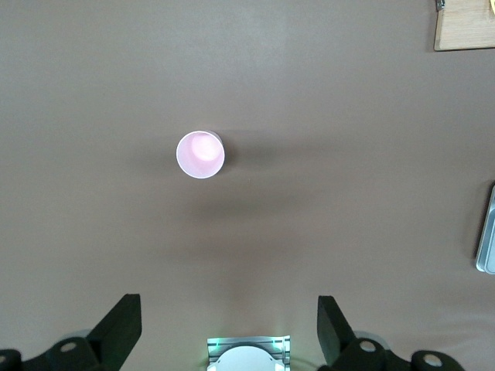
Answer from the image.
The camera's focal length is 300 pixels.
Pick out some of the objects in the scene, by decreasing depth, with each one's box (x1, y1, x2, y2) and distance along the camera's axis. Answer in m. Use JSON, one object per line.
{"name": "white cup", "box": [176, 131, 225, 179], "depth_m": 0.542}
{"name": "wooden clipboard", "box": [435, 0, 495, 51], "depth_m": 0.486}

